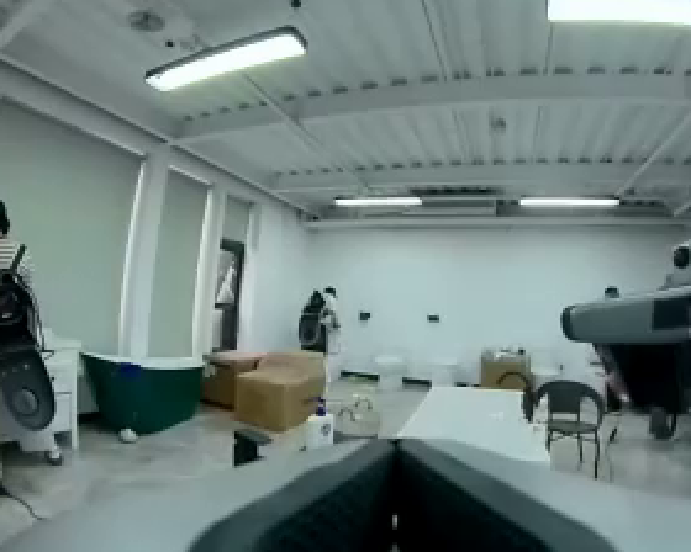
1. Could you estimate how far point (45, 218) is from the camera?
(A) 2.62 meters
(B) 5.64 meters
(A) 2.62 meters
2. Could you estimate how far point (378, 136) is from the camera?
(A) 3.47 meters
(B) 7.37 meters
(A) 3.47 meters
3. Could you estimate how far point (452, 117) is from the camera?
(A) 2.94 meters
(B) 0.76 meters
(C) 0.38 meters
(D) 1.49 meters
(A) 2.94 meters
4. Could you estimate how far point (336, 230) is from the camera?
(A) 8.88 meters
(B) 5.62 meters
(B) 5.62 meters
